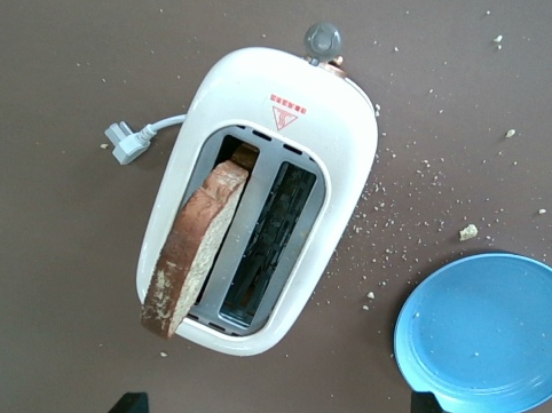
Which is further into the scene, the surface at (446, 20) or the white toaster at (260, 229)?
surface at (446, 20)

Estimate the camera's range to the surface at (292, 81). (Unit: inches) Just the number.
11.0

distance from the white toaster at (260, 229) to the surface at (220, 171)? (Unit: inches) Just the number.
2.2

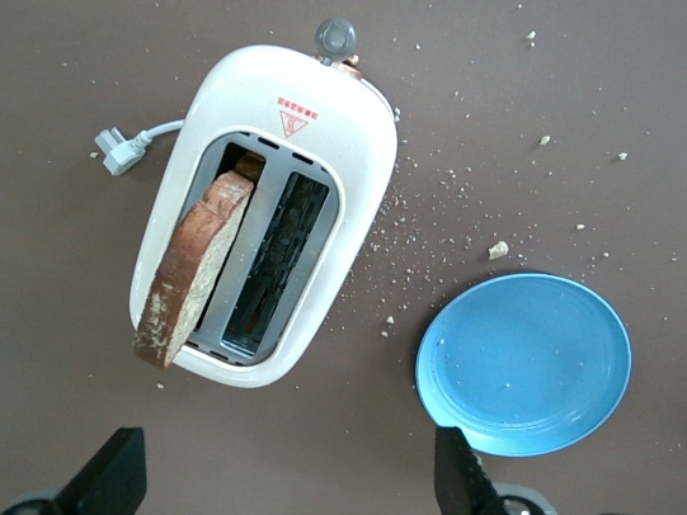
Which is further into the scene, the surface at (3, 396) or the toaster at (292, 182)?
surface at (3, 396)

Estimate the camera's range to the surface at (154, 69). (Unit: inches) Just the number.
16.7

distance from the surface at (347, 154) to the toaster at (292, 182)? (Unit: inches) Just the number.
1.5

